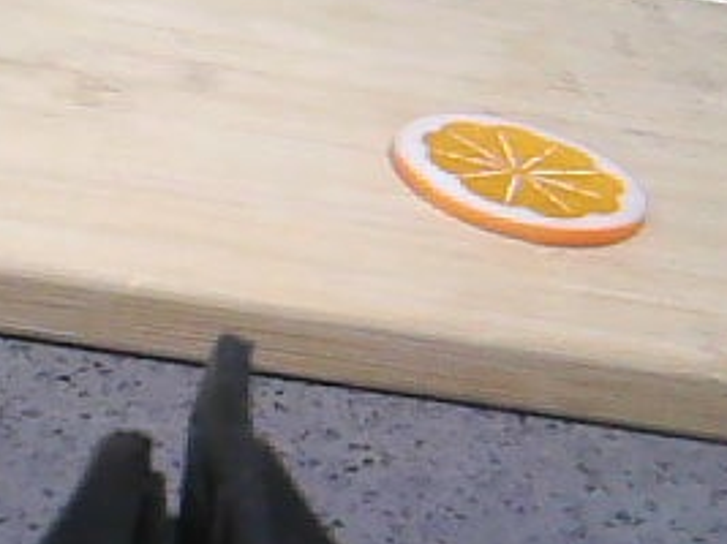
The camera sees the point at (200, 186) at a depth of 282 millimetres.
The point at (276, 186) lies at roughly 289 millimetres from the camera.
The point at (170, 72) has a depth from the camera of 330 millimetres.
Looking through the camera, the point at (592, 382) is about 262 millimetres away.
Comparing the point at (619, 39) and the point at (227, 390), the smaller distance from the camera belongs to the point at (227, 390).
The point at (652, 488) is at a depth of 254 millimetres.
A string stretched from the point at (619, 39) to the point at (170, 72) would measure 159 millimetres.
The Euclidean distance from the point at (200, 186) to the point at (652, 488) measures 107 millimetres.
